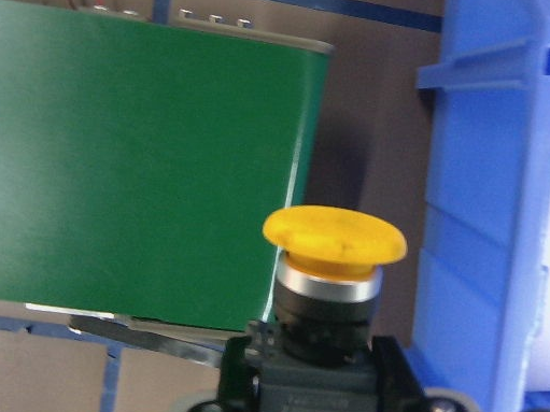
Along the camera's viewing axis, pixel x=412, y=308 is 34.8 cm out.
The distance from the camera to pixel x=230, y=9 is 30.1 cm.
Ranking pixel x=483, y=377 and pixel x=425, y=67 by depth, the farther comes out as pixel x=425, y=67.
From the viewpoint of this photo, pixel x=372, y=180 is 32.8 cm away.
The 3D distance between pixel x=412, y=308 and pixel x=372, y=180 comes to 9.5 cm.
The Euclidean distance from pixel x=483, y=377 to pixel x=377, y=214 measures 12.6 cm.
